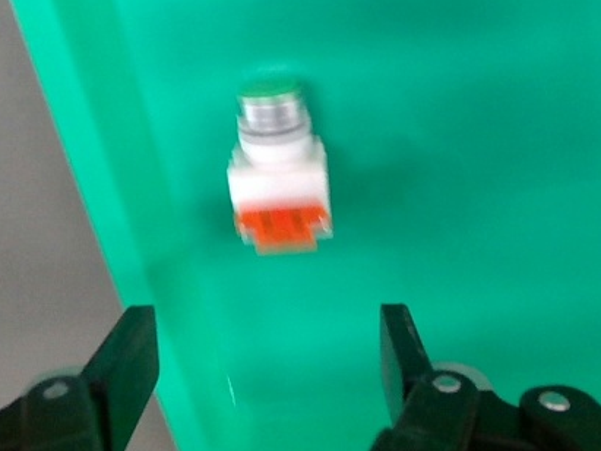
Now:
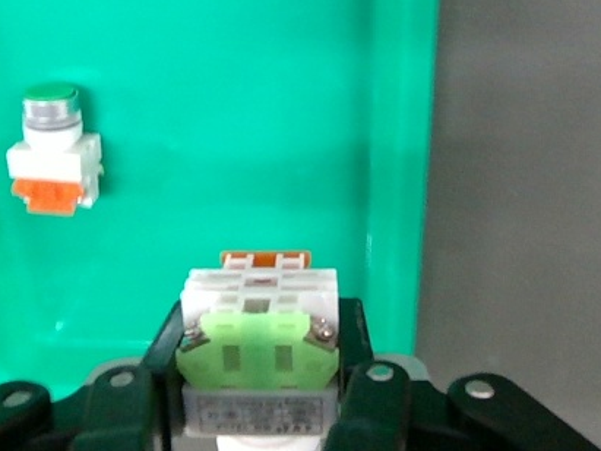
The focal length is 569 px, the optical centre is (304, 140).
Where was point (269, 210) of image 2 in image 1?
[539, 204]
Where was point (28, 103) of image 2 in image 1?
[247, 102]
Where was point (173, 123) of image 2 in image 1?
[415, 110]
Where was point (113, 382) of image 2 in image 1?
on the gripper
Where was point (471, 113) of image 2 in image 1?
out of view
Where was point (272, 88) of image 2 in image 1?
[545, 43]
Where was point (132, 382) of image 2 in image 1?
on the gripper
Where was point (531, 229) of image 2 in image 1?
out of view
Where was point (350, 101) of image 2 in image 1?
out of view
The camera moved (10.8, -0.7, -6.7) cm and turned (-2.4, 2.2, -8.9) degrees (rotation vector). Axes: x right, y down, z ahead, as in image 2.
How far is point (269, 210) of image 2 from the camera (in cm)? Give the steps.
Same point in image 1: (539, 204)
Lens distortion: small
Corrected for the turn = (539, 204) rotated by (2.4, -2.2, 8.9) degrees = (502, 212)
Shift in x = 502 - 269 = 233 px
Pixels from centre = 502 - 304 = 198 px
Depth = (focal length * move right - pixels from centre * move ahead) / shift = (569 * 10.8 - 198 * (-6.7)) / 233 = (6145.2 - (-1326.6)) / 233 = 7471.8 / 233 = 32.1 cm
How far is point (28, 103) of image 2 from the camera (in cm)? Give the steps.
Same point in image 1: (247, 102)
Lens distortion: small
Corrected for the turn = (247, 102) rotated by (2.4, -2.2, 8.9) degrees = (233, 68)
Shift in x = 233 - 28 = 205 px
Pixels from centre = 233 - 304 = -71 px
Depth = (focal length * move right - pixels from centre * move ahead) / shift = (569 * 10.8 - (-71) * (-6.7)) / 205 = (6145.2 - 475.7) / 205 = 5669.5 / 205 = 27.7 cm
